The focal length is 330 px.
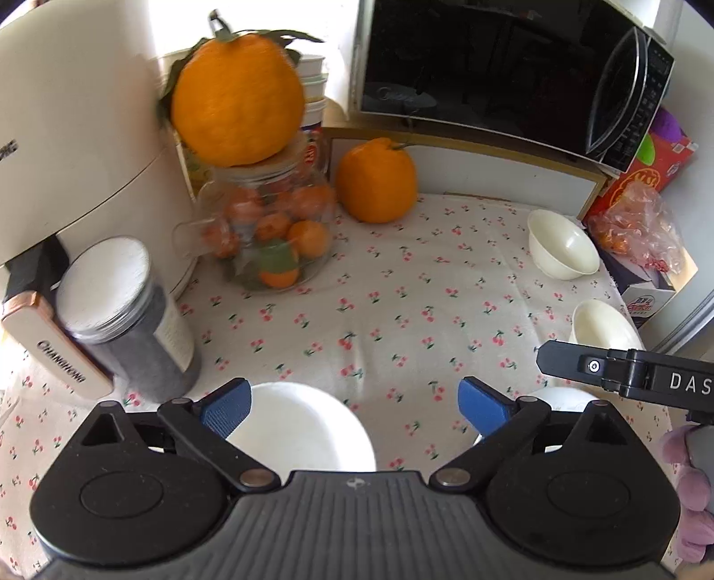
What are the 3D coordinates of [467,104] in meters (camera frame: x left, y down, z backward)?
(-0.129, -0.227, -0.314)

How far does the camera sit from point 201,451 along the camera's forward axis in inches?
2.59

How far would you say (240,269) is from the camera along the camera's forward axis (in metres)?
0.297

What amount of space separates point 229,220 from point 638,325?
0.957m

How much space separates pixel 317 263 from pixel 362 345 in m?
0.096

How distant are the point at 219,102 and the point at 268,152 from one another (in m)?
0.055

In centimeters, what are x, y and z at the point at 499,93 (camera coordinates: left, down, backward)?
(-16.8, -24.3, -30.1)

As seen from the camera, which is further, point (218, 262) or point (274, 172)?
point (218, 262)

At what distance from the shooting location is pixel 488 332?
31.2 centimetres

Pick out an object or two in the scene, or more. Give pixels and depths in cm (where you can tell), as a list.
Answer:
- microwave [504,67]: 27.4 cm
- glass jar [272,232]
- big orange [238,98]: 16.2 cm
- appliance [80,134]
- canister [129,312]: 15.4 cm

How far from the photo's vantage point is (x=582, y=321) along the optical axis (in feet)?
0.983

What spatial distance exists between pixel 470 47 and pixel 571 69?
149 mm

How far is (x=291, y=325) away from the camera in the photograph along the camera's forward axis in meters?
0.287

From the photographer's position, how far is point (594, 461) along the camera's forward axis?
0.054 m

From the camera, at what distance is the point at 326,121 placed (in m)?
0.383

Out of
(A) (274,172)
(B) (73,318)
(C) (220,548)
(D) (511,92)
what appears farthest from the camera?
(D) (511,92)

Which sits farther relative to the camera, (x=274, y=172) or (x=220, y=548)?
(x=274, y=172)

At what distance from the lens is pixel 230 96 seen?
16.0cm
